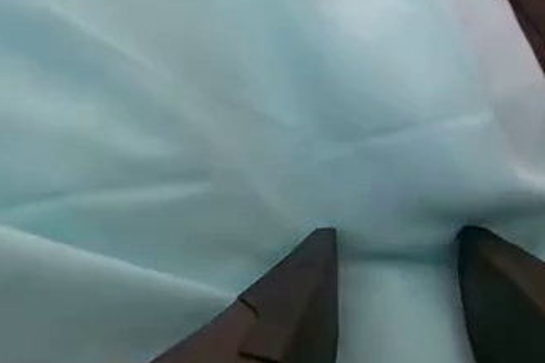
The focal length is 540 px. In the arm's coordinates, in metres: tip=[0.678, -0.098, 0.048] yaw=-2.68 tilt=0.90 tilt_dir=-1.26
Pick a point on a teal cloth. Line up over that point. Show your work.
Teal cloth: pixel (393, 211)
Where the gripper would land: (391, 273)
Offset right in the picture ≈ -0.001 m
Offset up in the picture ≈ 0.012 m
Picture right, in the arm's axes = (cos(yaw), sin(yaw)) = (cos(-2.68), sin(-2.68)) = (-0.895, -0.445)
Picture up, in the arm's axes = (-sin(yaw), cos(yaw)) = (0.445, -0.895)
Move = offset right × picture right + offset up × picture up = -0.001 × (-0.895, -0.445) + 0.012 × (0.445, -0.895) = (0.006, -0.010) m
New position = tip + move = (0.678, -0.098) + (0.006, -0.010) = (0.684, -0.108) m
Distance to move = √(0.006² + (-0.010)²) = 0.012 m
Lined up already (within 0.02 m)? 0.012 < 0.02, so yes
